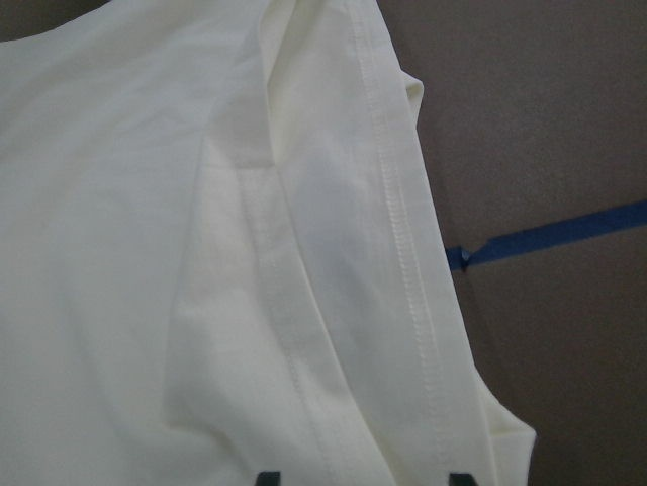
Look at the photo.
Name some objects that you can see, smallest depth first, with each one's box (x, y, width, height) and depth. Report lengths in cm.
- blue tape strip: [446, 200, 201, 70], 18.6 cm
- white cloth: [0, 0, 535, 486], 21.4 cm

